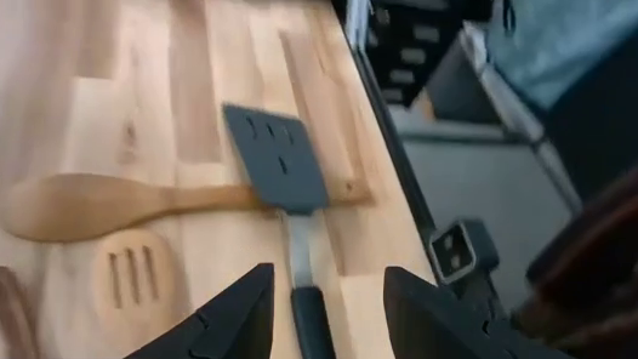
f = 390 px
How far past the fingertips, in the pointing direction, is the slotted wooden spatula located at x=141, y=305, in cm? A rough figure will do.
roughly 14cm

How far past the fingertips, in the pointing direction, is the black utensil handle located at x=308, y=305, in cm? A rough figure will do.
roughly 16cm

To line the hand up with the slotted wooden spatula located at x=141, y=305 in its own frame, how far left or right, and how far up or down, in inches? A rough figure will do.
left: 5in, down: 4in

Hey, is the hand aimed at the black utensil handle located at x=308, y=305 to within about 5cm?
no

